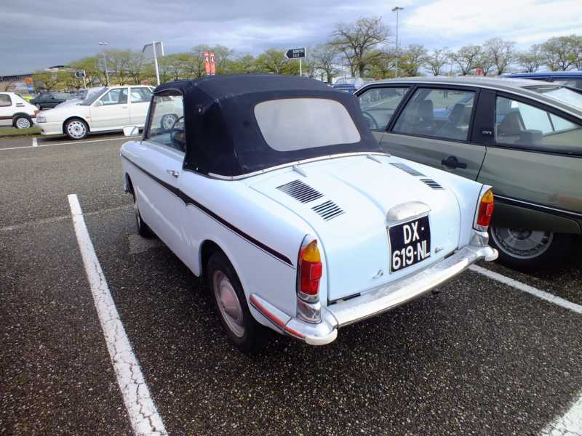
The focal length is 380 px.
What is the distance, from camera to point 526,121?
319 cm

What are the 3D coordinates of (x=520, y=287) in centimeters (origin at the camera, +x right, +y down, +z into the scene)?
(190, 57, 313)

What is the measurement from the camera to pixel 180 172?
8.93 feet

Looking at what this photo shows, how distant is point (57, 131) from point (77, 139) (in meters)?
0.55

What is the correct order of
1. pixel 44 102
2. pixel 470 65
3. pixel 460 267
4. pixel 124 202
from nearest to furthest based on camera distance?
pixel 460 267 < pixel 124 202 < pixel 44 102 < pixel 470 65

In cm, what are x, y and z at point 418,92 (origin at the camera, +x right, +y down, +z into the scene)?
(135, -132, 400)

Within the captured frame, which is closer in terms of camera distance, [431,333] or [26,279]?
[431,333]

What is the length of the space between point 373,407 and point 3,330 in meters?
2.60

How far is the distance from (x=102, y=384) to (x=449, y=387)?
6.56 ft

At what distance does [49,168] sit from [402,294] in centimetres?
823

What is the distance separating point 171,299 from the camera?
10.1 ft

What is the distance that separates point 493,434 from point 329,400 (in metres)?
0.81

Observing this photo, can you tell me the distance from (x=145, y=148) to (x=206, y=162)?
52.2 inches

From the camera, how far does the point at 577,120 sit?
290cm

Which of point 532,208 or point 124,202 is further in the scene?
point 124,202

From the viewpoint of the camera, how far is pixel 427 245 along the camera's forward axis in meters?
2.21

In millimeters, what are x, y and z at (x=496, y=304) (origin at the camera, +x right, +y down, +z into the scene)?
(1580, 668, 2912)

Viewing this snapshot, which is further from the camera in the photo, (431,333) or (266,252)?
(431,333)

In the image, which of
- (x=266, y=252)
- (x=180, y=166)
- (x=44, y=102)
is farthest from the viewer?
(x=44, y=102)

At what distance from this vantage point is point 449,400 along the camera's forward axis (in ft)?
6.74

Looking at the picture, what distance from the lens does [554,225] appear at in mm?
2932

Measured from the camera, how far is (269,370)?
2301 mm

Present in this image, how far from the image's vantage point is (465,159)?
11.2ft
